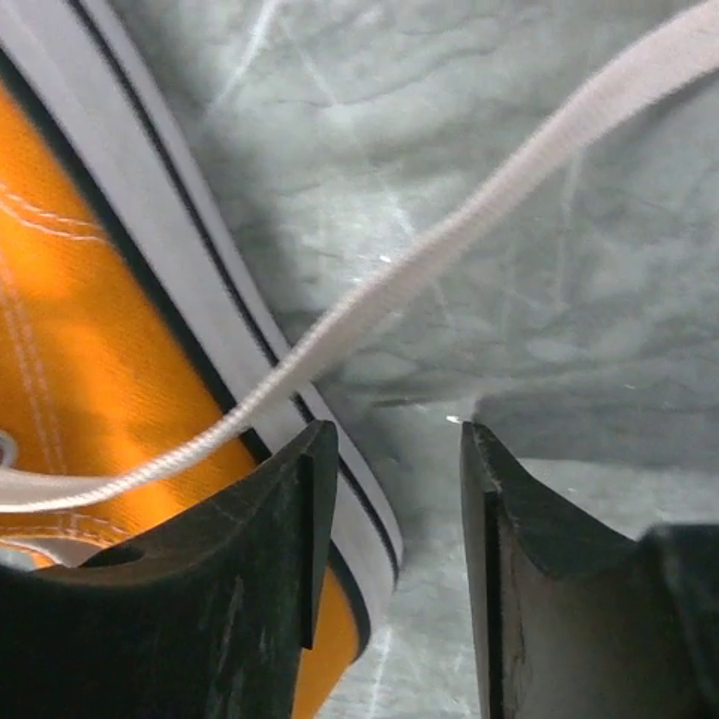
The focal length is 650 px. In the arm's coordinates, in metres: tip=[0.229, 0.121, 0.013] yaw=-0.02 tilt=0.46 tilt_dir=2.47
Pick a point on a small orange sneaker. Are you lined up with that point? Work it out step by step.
Small orange sneaker: pixel (8, 240)
Spot straight below the gripper: (412, 416)
Gap right in the picture ≈ -0.062 m
Gap up in the picture ≈ 0.052 m
Picture right, in the arm's axes = (cos(yaw), sin(yaw)) = (cos(-0.02), sin(-0.02)) = (1.000, -0.020)
Picture up, in the arm's axes = (-sin(yaw), cos(yaw)) = (0.020, 1.000)
Move = gap right × picture right + gap up × picture up = -0.062 × (1.000, -0.020) + 0.052 × (0.020, 1.000) = (-0.061, 0.053) m
Target = tip + move = (0.229, 0.121) + (-0.061, 0.053) = (0.168, 0.174) m
Distance to move = √((-0.061)² + 0.053²) = 0.081 m
Lined up (within 0.02 m)? 0.081 ≥ 0.02, so no
